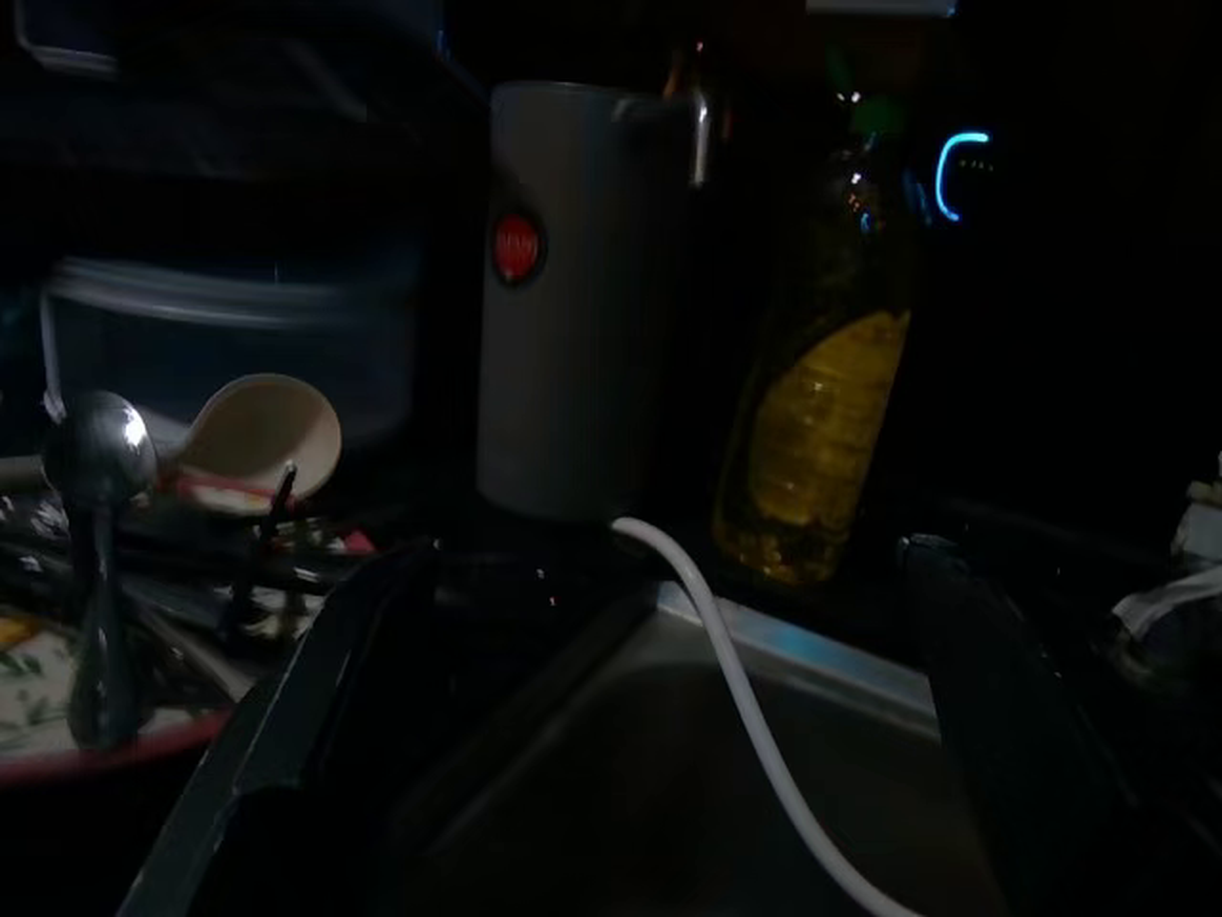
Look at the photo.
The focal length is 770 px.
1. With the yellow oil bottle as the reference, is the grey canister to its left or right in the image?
Left.
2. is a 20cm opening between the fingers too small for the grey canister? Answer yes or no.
No.
